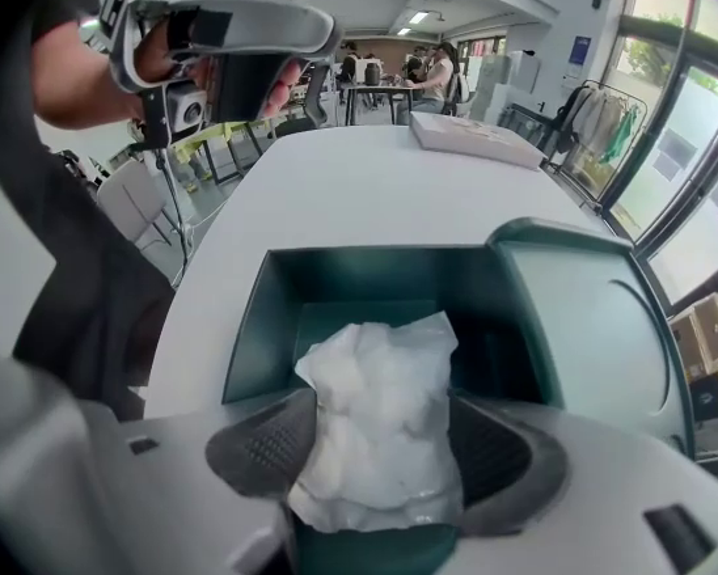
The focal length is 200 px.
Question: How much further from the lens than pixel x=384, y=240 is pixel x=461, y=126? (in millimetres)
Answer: 123 mm.

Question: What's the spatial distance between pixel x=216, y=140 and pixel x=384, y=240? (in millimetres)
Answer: 3362 mm.

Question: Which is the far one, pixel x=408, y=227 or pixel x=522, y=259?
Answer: Pixel x=408, y=227.

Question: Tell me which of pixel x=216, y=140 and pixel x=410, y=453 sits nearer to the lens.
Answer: Pixel x=410, y=453.

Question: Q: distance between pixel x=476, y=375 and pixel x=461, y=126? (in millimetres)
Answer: 449 mm.

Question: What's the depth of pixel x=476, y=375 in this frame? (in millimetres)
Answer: 114 mm.

